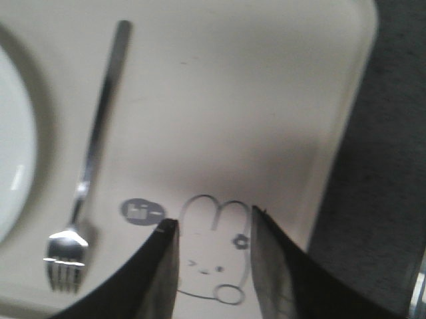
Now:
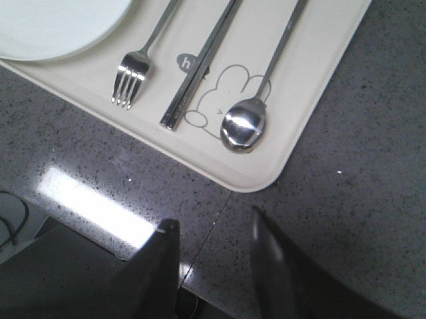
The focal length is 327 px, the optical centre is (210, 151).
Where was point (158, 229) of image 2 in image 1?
on the gripper
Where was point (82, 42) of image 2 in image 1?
out of view
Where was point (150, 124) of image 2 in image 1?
hidden
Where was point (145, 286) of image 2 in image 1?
on the gripper
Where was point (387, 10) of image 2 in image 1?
[378, 64]
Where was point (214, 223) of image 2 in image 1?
out of view
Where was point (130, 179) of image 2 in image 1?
out of view
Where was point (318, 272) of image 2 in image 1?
on the gripper
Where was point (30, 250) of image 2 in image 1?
hidden
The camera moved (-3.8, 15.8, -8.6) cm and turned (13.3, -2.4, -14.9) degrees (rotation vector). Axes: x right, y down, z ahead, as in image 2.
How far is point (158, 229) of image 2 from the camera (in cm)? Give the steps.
Same point in image 1: it moves with the camera, so can't triangulate
Depth ≈ 10.0 cm
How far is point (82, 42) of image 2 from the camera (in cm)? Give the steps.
Same point in image 1: out of view, so can't triangulate
Depth ≈ 28.6 cm
